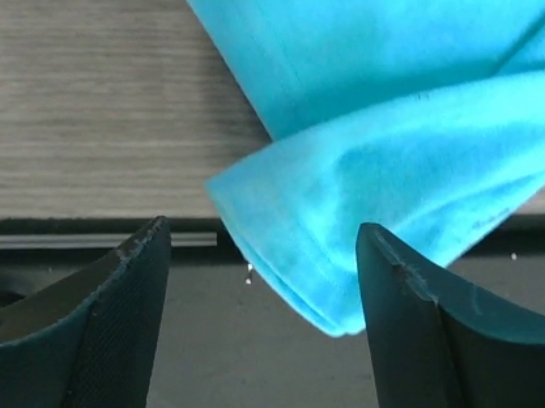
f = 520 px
Operator: Checking: how far is pixel (252, 194) from my camera right now?
Robot: ~166 mm
Operator: So how far away from us is pixel (89, 323) in this picture?
Robot: ~84 mm
Operator: Pixel (239, 109) is less than 200 mm from camera, true? Reply YES or NO.
Robot: YES
